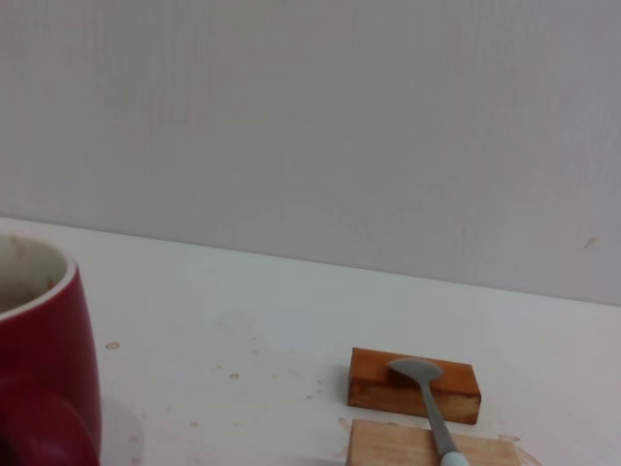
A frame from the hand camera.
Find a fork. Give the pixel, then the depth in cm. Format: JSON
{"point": null, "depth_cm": null}
Find a red cup and give the pixel. Format: JSON
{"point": [39, 369]}
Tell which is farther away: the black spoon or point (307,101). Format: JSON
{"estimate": null}
